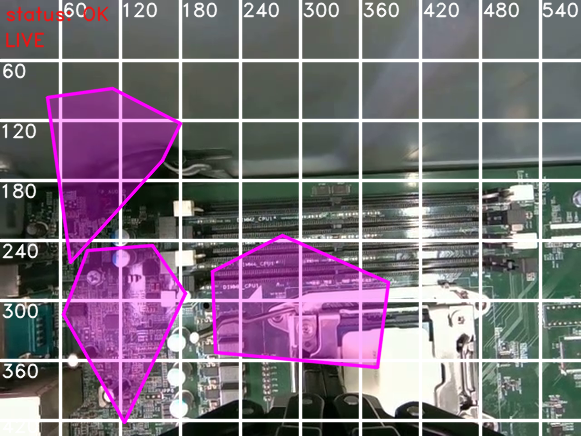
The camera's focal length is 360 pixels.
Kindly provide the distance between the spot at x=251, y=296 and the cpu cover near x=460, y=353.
The distance is about 3.8 inches.
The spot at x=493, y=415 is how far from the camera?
I'd estimate 6.5 inches.
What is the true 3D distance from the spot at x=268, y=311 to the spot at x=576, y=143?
Roughly 5.6 inches.
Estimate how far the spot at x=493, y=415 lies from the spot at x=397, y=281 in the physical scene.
Just about 3.1 inches.
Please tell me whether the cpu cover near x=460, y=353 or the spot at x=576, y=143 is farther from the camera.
The cpu cover near x=460, y=353 is more distant.
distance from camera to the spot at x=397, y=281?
6.4 inches.
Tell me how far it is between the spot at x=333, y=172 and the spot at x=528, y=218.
I get 3.7 inches.
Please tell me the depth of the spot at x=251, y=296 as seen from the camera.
Roughly 6.4 inches.
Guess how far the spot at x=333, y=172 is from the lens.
Roughly 6.6 inches.
